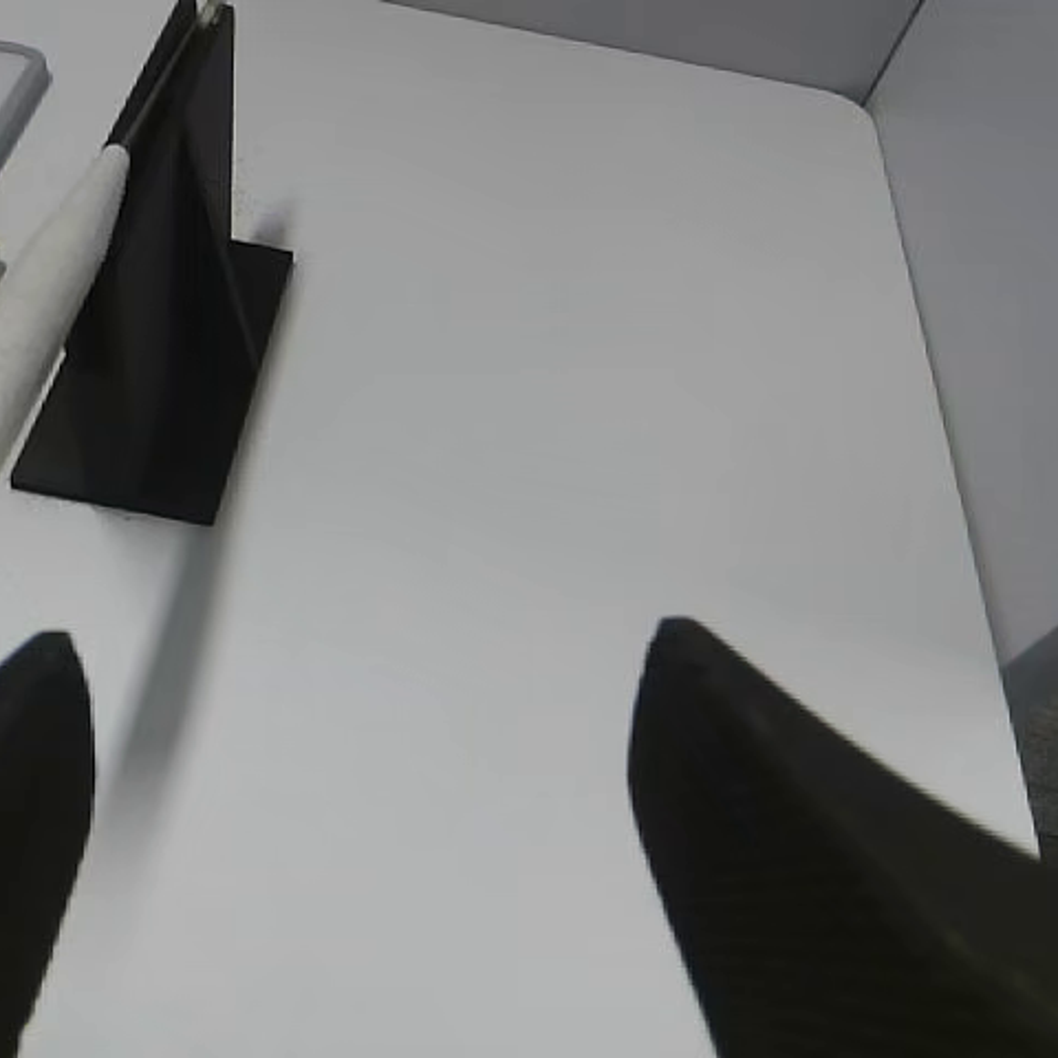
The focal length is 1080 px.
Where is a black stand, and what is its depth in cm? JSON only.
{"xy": [139, 428], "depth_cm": 38.8}
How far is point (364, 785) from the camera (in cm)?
35.3
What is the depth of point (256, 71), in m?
0.579
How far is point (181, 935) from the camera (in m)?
0.320
